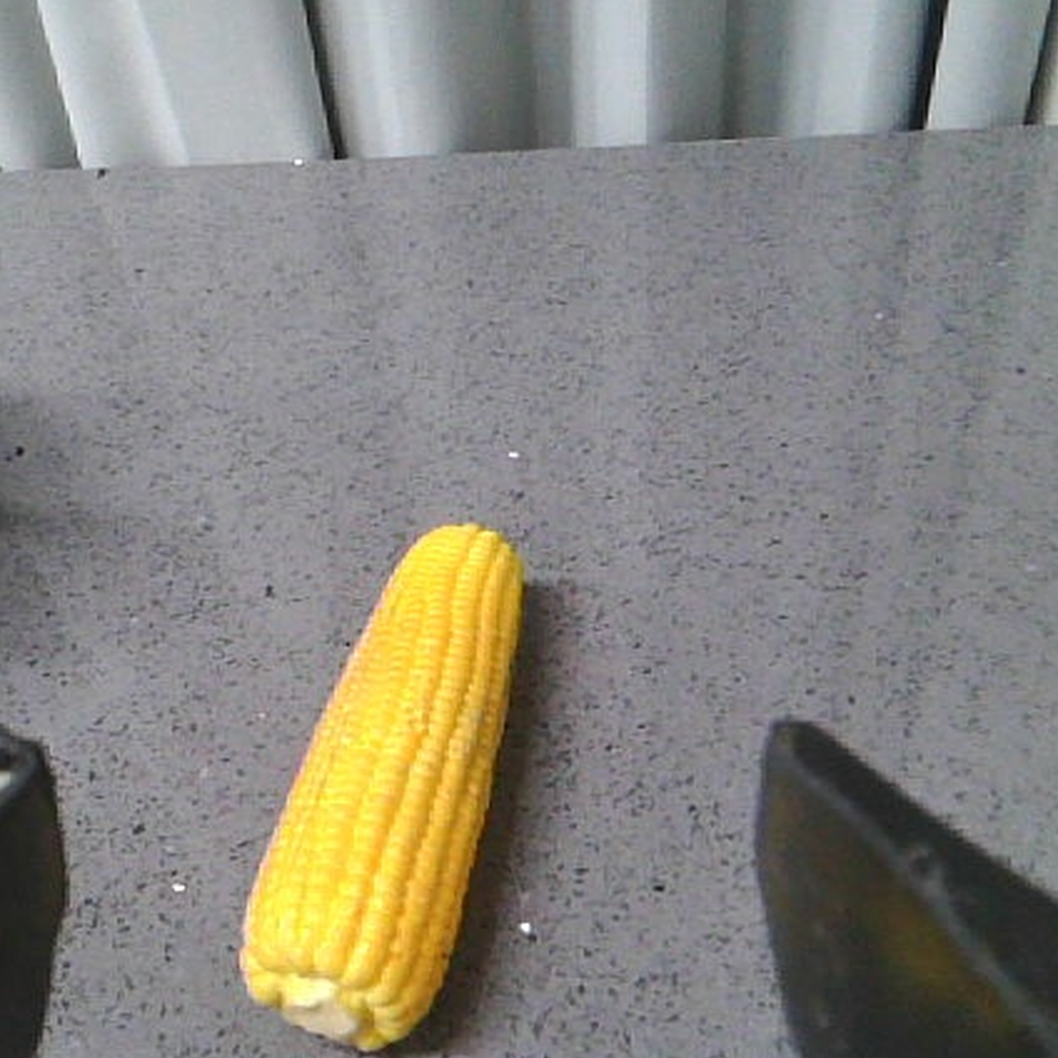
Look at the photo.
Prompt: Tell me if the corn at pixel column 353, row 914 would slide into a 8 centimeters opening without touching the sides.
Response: yes

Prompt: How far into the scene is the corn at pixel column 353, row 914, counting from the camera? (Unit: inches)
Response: 11.0 inches

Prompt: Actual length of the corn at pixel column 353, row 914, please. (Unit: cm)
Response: 15.3 centimeters

